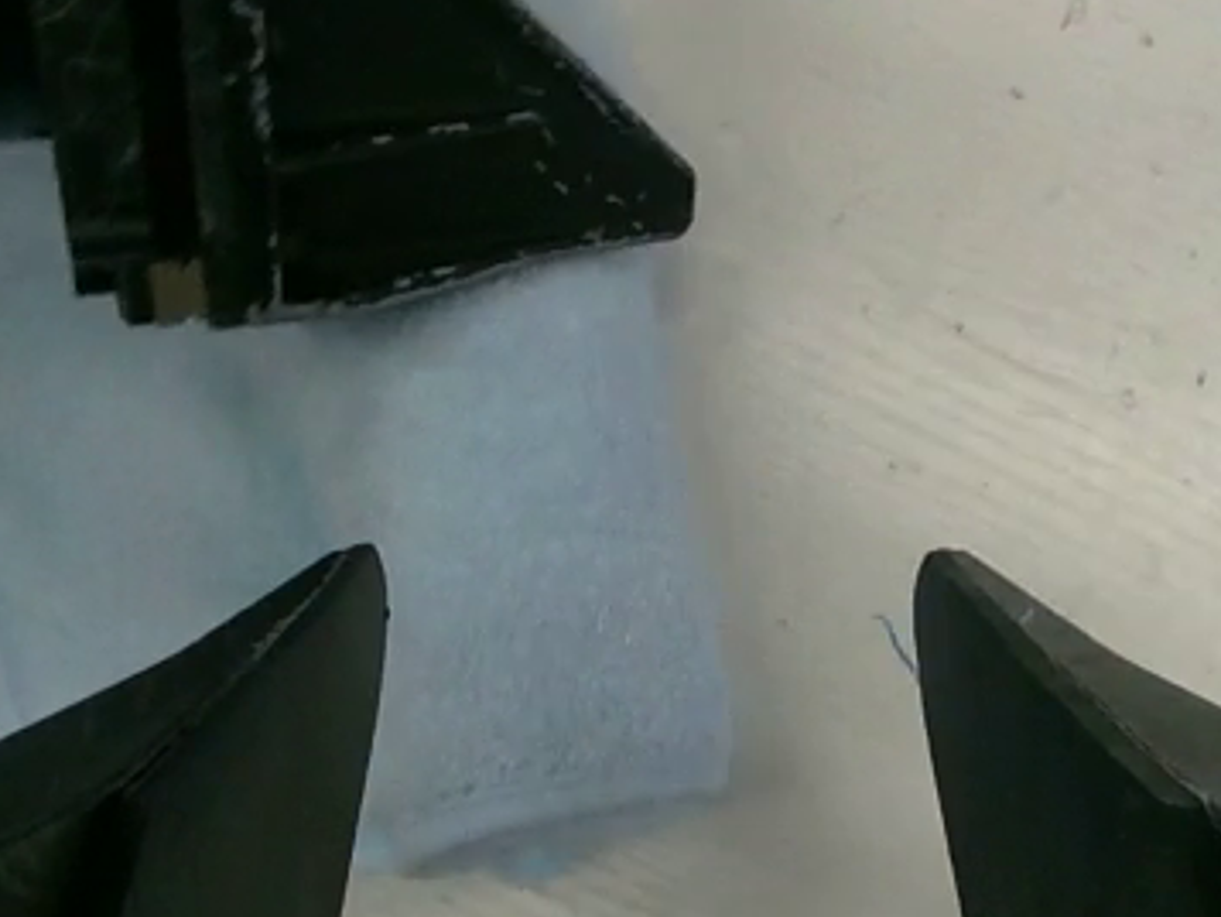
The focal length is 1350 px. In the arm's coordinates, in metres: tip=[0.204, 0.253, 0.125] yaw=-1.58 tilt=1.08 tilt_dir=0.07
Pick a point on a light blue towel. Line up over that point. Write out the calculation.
Light blue towel: pixel (104, 484)
Where the gripper would land: (741, 627)
Gap right in the image ≈ -0.122 m
Gap up in the image ≈ 0.027 m
Image right, in the arm's axes = (cos(yaw), sin(yaw)) = (cos(-1.58), sin(-1.58)) = (-0.009, -1.000)
Image up, in the arm's axes = (-sin(yaw), cos(yaw)) = (1.000, -0.009)
Move = gap right × image right + gap up × image up = -0.122 × (-0.009, -1.000) + 0.027 × (1.000, -0.009) = (0.028, 0.122) m
Target = tip + move = (0.204, 0.253) + (0.028, 0.122) = (0.232, 0.375) m
Distance to move = √(0.028² + 0.122²) = 0.125 m
Lined up to begin with (within 0.02 m)? 0.125 ≥ 0.02, so no
